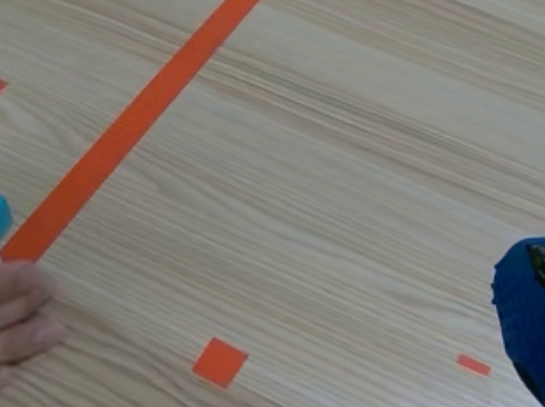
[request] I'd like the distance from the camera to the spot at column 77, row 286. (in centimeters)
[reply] The depth is 32.9 cm.
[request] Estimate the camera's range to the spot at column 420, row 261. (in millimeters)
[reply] Close to 353 mm.
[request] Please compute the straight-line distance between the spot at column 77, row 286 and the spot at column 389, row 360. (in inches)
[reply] Best guess: 6.1 in.
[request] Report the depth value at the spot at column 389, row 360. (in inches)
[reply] Depth: 12.5 in.
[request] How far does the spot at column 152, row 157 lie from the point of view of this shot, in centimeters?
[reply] It's 38.0 cm away.
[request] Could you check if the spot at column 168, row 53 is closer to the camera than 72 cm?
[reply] Yes.
